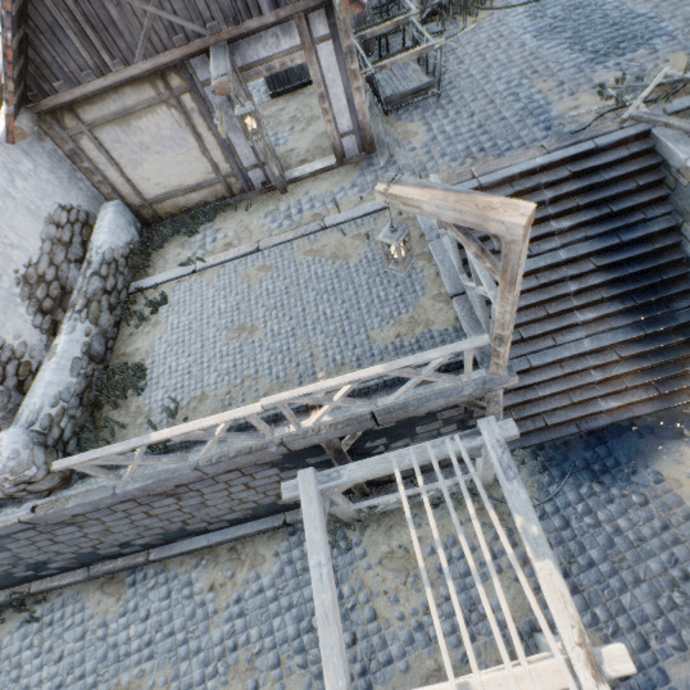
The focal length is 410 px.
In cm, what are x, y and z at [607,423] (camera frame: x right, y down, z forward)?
(531, 160, 810)

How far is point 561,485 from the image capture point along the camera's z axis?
25.7 feet

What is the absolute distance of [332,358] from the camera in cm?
681

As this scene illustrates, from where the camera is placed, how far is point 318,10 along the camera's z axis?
709cm

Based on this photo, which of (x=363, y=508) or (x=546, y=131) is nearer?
(x=363, y=508)

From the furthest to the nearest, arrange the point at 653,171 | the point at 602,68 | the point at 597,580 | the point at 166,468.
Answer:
the point at 602,68
the point at 653,171
the point at 597,580
the point at 166,468

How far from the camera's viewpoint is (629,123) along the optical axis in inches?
308

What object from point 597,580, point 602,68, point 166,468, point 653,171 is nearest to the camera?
point 166,468

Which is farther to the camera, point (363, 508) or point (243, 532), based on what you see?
point (243, 532)

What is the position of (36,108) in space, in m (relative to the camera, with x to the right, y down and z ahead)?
(-5.22, -4.00, 7.24)

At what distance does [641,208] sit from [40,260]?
37.1 ft

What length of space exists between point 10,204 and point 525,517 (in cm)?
941

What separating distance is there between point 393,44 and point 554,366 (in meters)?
9.72

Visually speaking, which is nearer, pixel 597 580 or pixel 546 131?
pixel 597 580

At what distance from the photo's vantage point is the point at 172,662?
8.01 m

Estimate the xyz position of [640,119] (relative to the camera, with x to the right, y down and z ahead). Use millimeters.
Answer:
(5599, -4243, 7725)

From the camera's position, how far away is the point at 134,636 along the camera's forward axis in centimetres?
844

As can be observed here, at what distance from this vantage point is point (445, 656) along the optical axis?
457cm

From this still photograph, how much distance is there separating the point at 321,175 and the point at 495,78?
15.5 ft

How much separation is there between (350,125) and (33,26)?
17.4 feet

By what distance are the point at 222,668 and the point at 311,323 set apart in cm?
680

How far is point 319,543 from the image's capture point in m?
5.55

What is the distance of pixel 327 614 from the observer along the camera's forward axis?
16.7 feet
